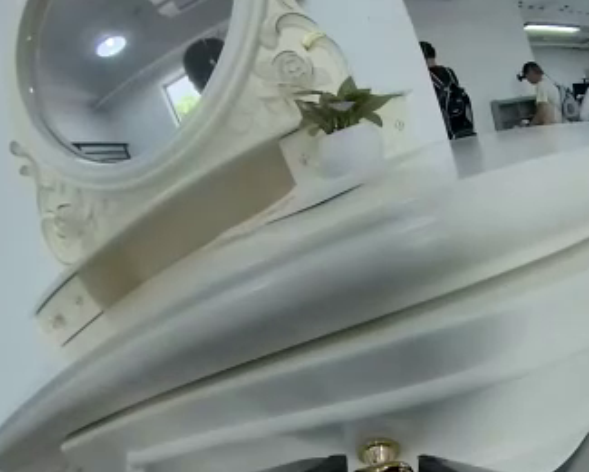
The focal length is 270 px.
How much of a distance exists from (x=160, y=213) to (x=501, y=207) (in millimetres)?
443

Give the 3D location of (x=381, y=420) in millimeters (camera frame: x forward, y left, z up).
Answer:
(82, -29, -68)

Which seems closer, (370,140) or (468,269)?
(468,269)

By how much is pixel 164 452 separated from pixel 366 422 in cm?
10.6

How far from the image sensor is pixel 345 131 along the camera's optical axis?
23.9 cm

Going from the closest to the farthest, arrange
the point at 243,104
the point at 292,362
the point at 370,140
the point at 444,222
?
1. the point at 444,222
2. the point at 292,362
3. the point at 370,140
4. the point at 243,104

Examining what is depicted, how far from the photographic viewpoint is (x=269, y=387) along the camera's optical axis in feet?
0.308

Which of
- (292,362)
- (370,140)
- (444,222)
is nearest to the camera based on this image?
(444,222)

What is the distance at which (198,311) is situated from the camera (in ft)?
0.352

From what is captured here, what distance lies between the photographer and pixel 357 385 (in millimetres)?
85

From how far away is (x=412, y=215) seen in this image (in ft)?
0.240

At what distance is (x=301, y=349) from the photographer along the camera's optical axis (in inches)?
3.65

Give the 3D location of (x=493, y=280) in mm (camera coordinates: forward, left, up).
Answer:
(77, -68, -12)

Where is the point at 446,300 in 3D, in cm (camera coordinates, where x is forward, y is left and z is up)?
(8.0, -5.1, -2.0)

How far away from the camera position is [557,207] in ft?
0.243

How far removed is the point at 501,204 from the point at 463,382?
0.208ft

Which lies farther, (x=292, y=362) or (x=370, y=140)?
(x=370, y=140)

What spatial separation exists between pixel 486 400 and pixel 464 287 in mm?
47

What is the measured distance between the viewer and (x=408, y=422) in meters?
0.080

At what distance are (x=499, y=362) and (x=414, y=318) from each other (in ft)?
0.123

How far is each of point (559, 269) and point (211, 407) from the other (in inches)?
5.91

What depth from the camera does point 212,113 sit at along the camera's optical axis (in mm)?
455

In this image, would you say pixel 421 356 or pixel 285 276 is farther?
pixel 285 276
